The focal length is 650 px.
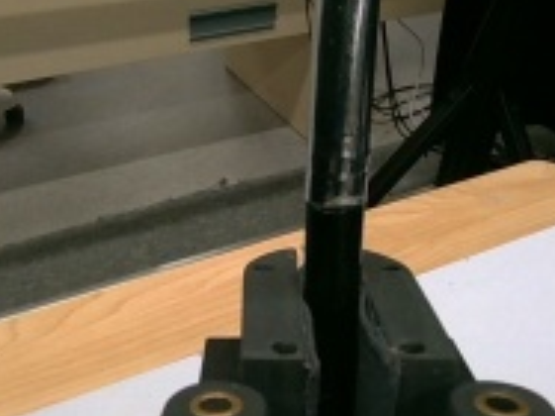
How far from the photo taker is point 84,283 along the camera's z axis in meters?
1.320

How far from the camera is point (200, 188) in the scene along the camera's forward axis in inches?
63.55

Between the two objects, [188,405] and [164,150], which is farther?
[164,150]

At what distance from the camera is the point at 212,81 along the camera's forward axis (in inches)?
82.79

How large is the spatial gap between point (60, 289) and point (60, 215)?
0.252m

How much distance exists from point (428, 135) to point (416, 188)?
257 millimetres

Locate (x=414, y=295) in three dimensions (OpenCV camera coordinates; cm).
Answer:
(2.0, 1.3, 9.3)

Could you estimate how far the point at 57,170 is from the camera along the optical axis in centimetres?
164.4

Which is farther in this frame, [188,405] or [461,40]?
[461,40]

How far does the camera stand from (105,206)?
1.532 m

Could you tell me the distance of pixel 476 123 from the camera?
59.24 inches

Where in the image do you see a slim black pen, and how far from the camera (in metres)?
(336, 209), 0.086 metres

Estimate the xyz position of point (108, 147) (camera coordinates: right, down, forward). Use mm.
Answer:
(-457, -162, 1745)

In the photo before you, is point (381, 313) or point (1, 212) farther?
point (1, 212)

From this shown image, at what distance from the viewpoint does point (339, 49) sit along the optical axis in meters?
0.082

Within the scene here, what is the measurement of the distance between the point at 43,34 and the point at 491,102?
963mm

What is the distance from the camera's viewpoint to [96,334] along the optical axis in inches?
15.61

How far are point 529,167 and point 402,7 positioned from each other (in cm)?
121.3
